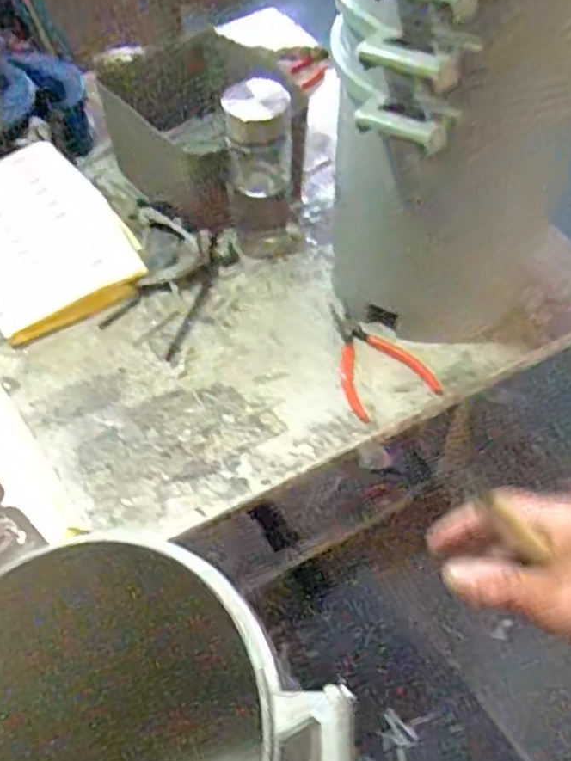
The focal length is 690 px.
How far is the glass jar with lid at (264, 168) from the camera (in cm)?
76.4
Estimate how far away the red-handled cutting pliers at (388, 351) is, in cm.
71.6
